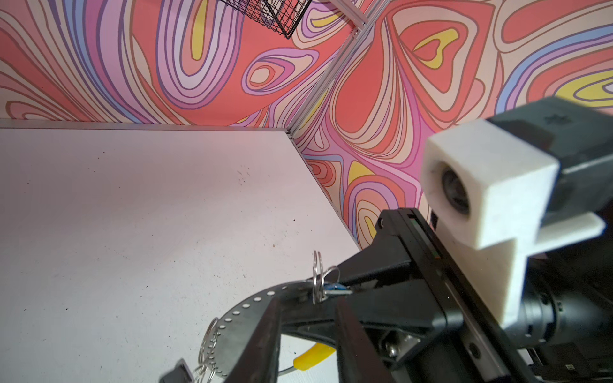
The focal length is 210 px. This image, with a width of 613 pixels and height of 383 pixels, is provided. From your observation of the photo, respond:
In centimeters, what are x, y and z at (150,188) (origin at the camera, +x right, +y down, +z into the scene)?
(-34.3, 0.1, 46.6)

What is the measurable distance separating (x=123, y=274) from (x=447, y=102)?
0.826 meters

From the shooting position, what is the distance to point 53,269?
0.321 m

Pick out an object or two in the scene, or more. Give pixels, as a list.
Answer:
- grey perforated metal hoop (246,303)

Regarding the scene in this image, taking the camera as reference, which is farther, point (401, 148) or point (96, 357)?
point (401, 148)

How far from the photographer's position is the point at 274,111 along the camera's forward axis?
0.823 meters

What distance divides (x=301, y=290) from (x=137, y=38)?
56.0 cm

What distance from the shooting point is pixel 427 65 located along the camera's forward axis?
0.616m

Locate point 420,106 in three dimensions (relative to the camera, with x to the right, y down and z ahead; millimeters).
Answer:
(337, -230, 644)

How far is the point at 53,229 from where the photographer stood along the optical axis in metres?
0.344

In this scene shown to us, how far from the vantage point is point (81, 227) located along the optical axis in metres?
0.365

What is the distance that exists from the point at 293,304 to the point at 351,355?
54mm

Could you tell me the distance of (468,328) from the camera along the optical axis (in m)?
0.103

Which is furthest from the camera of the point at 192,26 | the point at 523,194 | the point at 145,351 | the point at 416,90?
the point at 416,90

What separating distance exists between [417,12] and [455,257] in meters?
0.742

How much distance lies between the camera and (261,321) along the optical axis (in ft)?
0.251

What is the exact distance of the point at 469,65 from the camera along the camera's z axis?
55.7 cm

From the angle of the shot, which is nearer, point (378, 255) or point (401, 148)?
point (378, 255)
